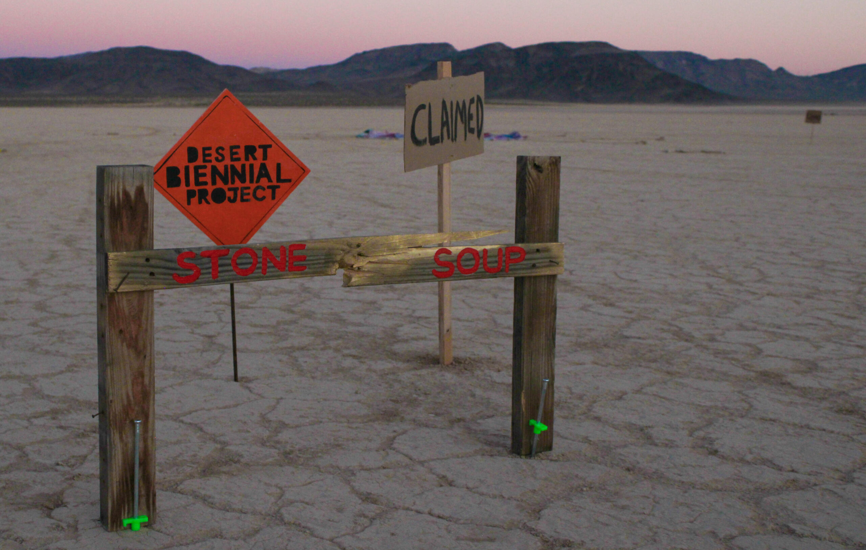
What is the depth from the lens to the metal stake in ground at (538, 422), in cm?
299.8
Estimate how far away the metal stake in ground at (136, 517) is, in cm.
243.8
